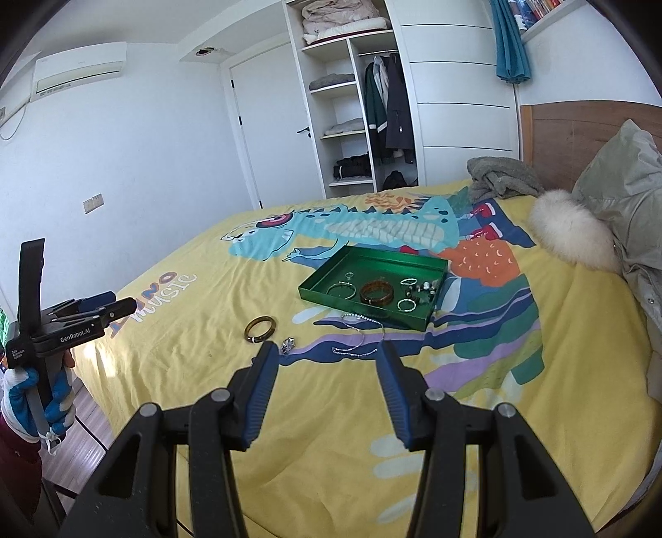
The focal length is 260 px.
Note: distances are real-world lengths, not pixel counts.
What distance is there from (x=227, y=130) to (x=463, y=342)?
2.898 m

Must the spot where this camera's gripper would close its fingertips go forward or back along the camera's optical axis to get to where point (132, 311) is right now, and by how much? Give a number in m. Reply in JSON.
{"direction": "forward", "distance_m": 0.093}

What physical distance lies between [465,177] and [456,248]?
1109 millimetres

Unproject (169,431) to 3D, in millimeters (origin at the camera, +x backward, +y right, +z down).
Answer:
(-62, -53, 51)

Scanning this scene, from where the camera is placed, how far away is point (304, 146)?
2237 mm

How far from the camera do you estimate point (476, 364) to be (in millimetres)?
341

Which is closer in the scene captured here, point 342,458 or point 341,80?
point 342,458

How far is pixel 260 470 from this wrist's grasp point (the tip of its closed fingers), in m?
0.291

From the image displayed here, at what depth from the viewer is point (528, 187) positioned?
25.94 inches

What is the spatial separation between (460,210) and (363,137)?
1465 millimetres

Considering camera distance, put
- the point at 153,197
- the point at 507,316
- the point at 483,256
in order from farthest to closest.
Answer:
the point at 153,197 > the point at 483,256 > the point at 507,316

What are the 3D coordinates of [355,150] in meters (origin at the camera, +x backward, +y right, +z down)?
(-2.048, 0.246, -1.139)

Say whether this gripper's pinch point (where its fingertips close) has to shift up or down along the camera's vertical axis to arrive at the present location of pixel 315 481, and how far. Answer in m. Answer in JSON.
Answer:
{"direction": "down", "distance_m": 0.226}

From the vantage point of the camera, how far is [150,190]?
1607mm

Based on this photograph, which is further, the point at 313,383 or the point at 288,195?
the point at 288,195

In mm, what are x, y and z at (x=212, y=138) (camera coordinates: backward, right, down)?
(-2116, -1180, -1427)

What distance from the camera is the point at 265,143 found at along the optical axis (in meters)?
2.351

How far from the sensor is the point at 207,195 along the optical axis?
7.219 ft

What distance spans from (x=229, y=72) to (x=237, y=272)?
2.650 meters

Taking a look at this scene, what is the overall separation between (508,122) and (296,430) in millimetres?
1873

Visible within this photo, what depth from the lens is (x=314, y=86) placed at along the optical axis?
146.0 cm

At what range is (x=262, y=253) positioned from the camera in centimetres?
86.9

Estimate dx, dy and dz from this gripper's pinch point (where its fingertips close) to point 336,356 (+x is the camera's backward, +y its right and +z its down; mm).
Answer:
(-307, 14, 101)

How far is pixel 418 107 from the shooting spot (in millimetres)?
1274

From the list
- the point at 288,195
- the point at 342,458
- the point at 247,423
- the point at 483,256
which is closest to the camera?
the point at 247,423

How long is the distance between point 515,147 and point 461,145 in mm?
397
